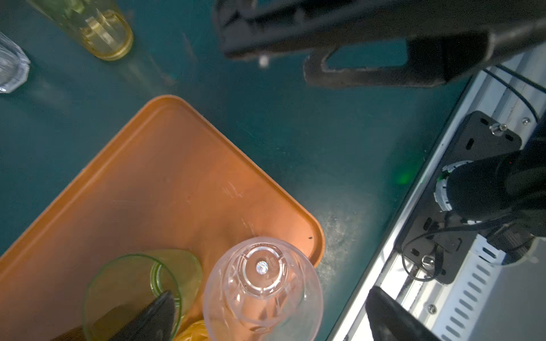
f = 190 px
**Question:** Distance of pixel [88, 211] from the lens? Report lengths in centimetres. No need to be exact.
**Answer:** Maybe 22 cm.

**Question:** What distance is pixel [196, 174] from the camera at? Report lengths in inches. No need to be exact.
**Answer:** Maybe 9 in.

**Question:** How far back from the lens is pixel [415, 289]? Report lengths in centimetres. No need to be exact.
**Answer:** Close to 22 cm.

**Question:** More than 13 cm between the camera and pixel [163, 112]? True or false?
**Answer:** True

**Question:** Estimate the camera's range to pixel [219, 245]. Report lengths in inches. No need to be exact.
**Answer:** About 9 in.

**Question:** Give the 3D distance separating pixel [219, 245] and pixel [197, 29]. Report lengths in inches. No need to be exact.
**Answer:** About 10 in apart.

